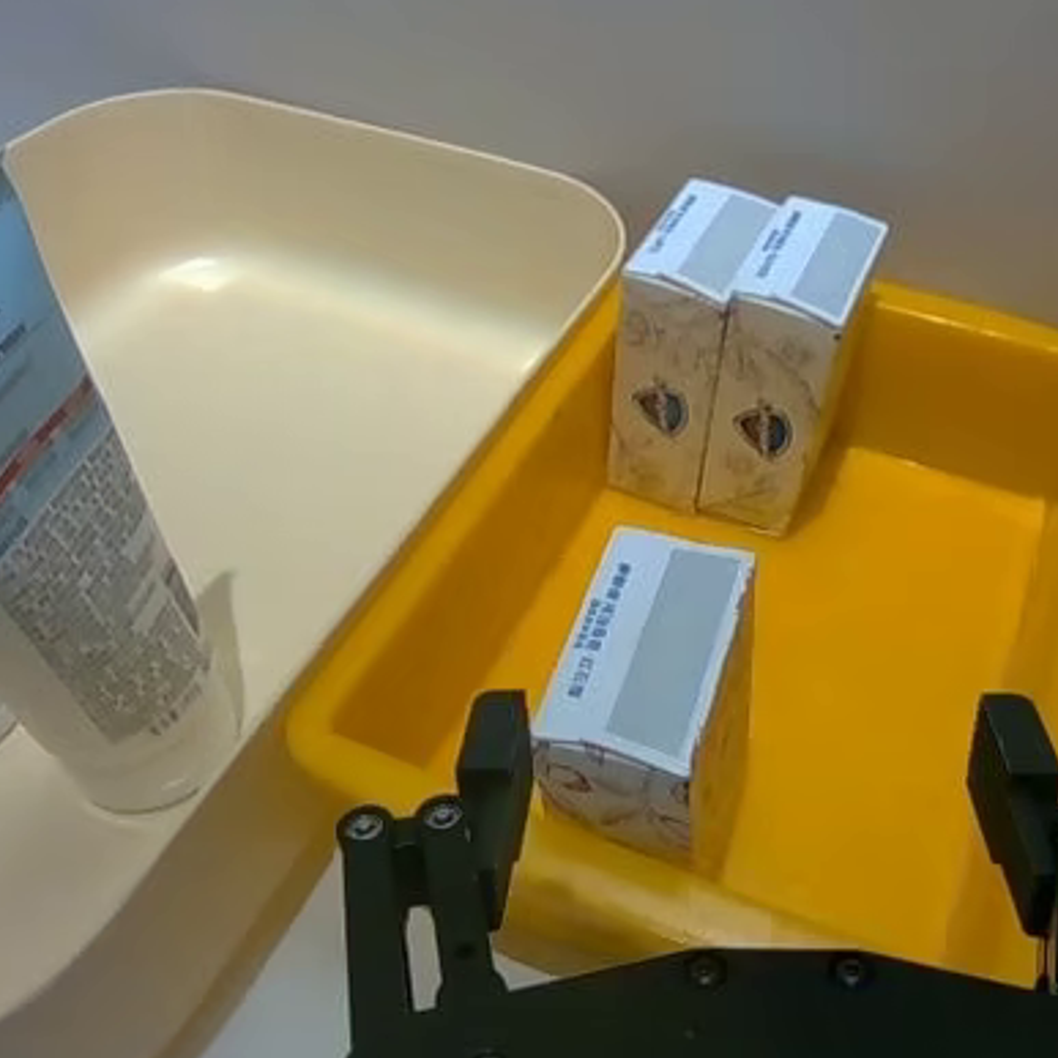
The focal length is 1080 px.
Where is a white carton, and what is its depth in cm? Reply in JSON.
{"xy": [698, 241], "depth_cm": 33.9}
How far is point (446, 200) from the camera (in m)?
0.437
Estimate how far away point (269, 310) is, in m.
0.472
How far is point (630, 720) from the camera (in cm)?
21.9
